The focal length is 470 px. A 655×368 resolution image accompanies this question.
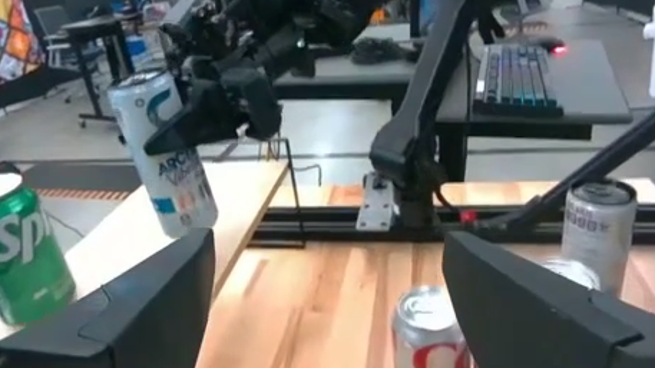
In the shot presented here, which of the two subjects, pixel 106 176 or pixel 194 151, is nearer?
pixel 194 151

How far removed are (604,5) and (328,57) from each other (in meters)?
4.950

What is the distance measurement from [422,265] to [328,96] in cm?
53.4

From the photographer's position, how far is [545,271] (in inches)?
3.41

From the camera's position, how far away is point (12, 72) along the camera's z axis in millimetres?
5063

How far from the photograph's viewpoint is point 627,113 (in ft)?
2.772

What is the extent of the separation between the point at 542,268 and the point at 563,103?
3.057 ft

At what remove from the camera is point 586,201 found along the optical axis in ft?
1.502

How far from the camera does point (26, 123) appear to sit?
15.018 ft

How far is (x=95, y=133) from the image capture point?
4014mm

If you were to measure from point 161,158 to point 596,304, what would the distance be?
1.224 ft

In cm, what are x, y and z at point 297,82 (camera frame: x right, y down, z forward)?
(-7.2, -23.7, 107.0)

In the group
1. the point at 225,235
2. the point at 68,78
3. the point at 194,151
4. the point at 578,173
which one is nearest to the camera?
the point at 194,151

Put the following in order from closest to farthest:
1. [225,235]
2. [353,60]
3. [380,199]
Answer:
1. [225,235]
2. [380,199]
3. [353,60]

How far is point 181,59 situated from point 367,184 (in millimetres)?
463

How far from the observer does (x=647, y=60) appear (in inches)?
144.70

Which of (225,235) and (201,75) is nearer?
(201,75)

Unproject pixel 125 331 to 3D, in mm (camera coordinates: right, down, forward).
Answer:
(-27, 20, 60)

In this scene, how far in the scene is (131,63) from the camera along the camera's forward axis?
170.79 inches

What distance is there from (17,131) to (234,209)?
489.4 centimetres

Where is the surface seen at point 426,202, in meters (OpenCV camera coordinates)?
(0.140, 0.026, 0.686)

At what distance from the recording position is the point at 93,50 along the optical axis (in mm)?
4238

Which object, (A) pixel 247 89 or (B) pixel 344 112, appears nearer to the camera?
(A) pixel 247 89
